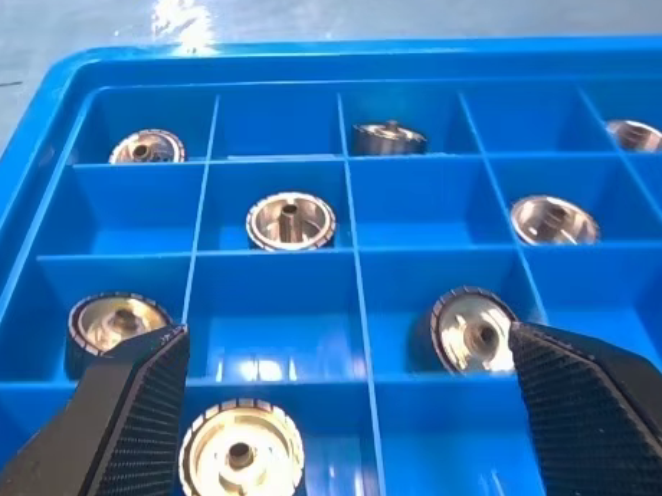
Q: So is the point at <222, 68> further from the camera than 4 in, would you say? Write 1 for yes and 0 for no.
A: 1
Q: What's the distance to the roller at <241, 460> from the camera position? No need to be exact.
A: 6 in
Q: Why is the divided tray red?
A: It isn't red; it's blue.
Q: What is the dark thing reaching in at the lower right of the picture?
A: A ridged gripper finger
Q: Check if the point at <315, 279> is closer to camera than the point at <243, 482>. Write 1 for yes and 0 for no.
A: 0
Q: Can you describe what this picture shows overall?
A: A blue plastic tray divided into square compartments holds several round, shiny metal parts, with some compartments left empty. Two dark, ridged gripper fingers reach in from the lower left and lower right. A pale, glossy surface is visible behind the tray.
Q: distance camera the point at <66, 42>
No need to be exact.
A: 16 in
